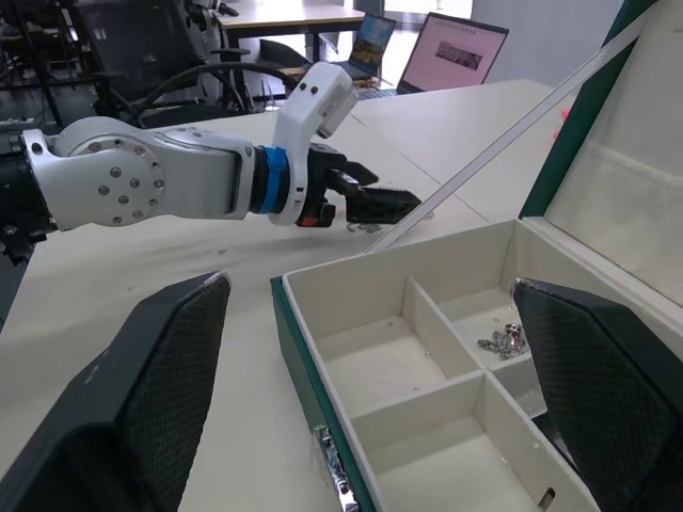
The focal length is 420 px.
The z-distance from the camera to point column 603, row 268 is two hundred thirty-eight millimetres.
The range from the camera to point column 272, row 261 is three hundred forty-one millimetres.
Straight-line distance, point column 427, row 30 to point column 138, row 171: one thousand one hundred fifty-seven millimetres.
The range offset of point column 427, row 30 beyond point column 618, row 188 is nine hundred thirty-one millimetres.
Point column 272, row 261 and point column 416, row 54 sit about one thousand eighty-seven millimetres from each other.
Measured from the camera, point column 416, row 54 is one thousand two hundred eight millimetres away.
Looking through the camera, point column 138, row 171 is about two hundred fifty-one millimetres away.
